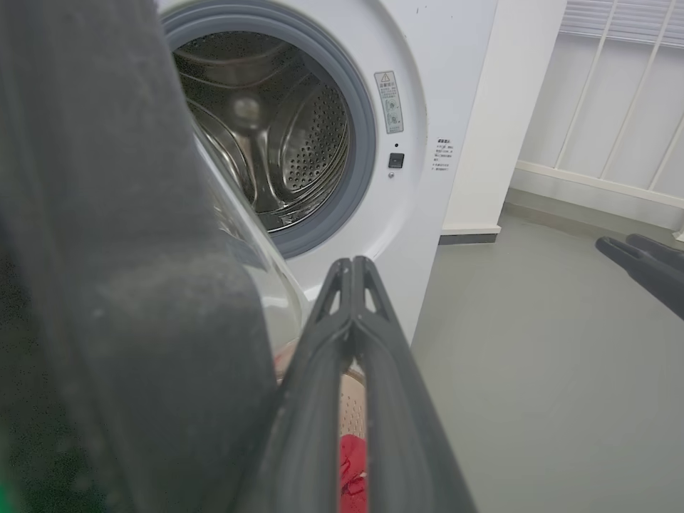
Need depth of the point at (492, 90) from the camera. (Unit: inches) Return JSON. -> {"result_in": 43.3}
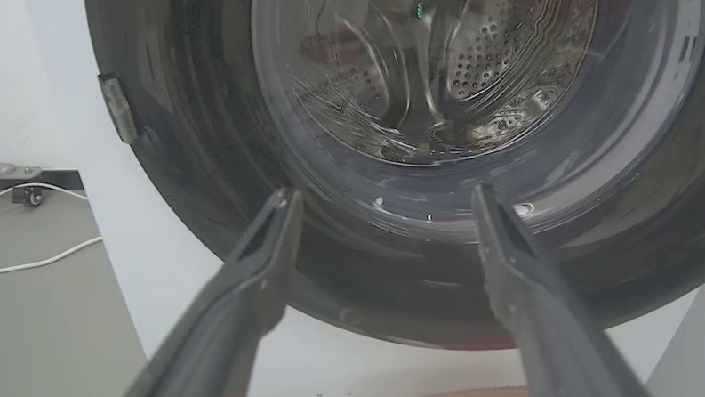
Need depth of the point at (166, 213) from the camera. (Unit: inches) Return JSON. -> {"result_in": 15.8}
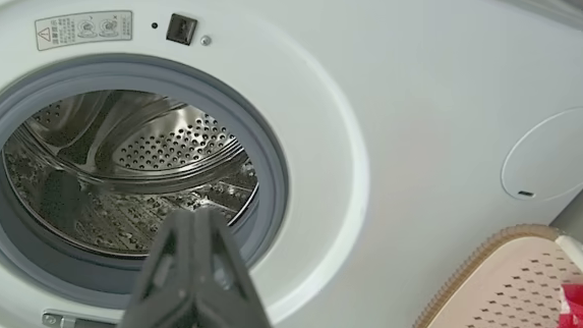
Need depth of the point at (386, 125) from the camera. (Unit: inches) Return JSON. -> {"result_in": 19.7}
